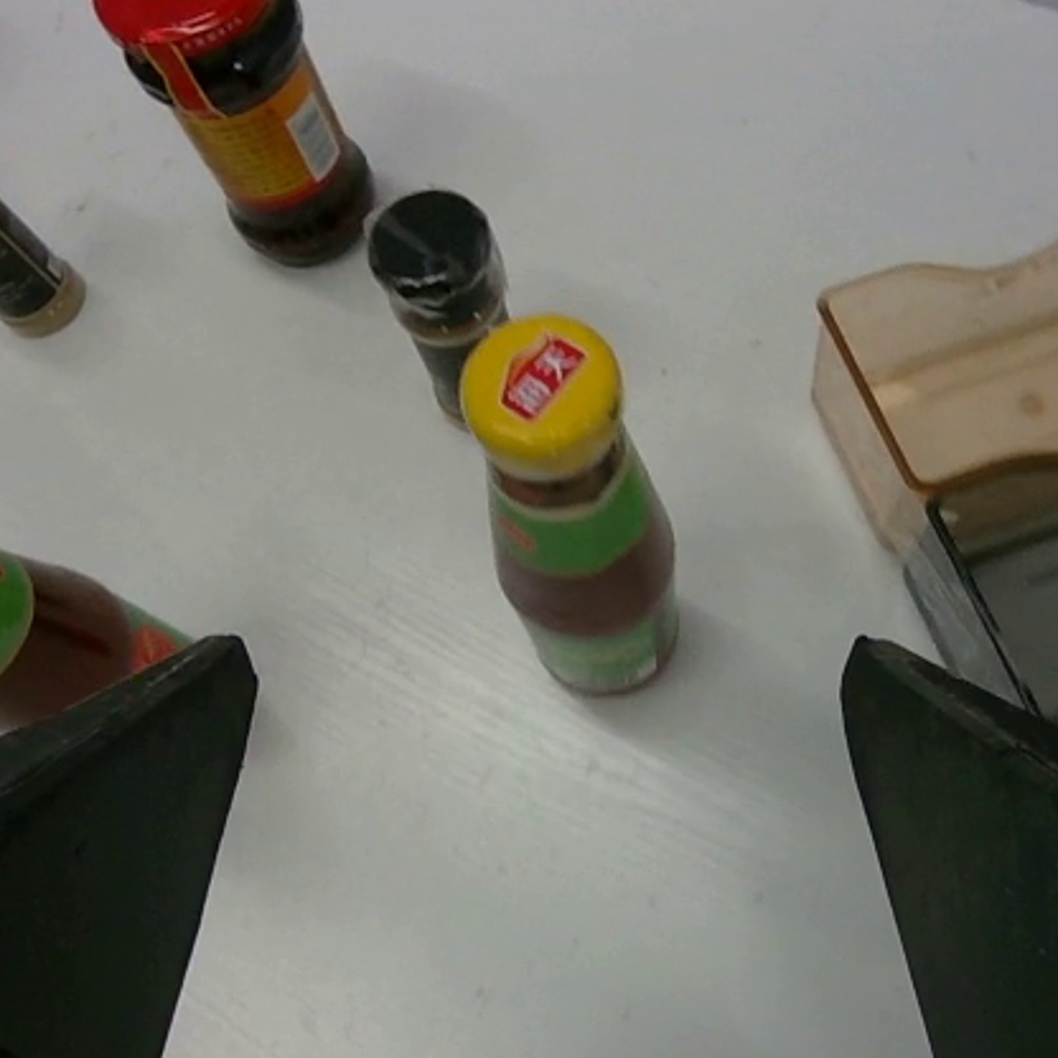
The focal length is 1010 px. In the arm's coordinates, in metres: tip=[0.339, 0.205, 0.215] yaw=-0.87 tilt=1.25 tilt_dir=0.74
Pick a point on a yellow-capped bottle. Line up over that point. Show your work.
Yellow-capped bottle: pixel (576, 509)
Where the gripper would land: (626, 817)
Gap right in the image ≈ -0.001 m
Gap up in the image ≈ 0.049 m
Image right, in the arm's axes = (cos(yaw), sin(yaw)) = (cos(-0.87), sin(-0.87)) = (0.645, -0.764)
Image up, in the arm's axes = (-sin(yaw), cos(yaw)) = (0.764, 0.645)
Move = gap right * image right + gap up * image up = -0.001 * (0.645, -0.764) + 0.049 * (0.764, 0.645) = (0.037, 0.032) m
New position = tip + move = (0.339, 0.205) + (0.037, 0.032) = (0.376, 0.237) m
Distance to move = sqrt(0.037^2 + 0.032^2) = 0.049 m
Lined up to begin with (within 0.02 m)? 0.049 >= 0.02, so no
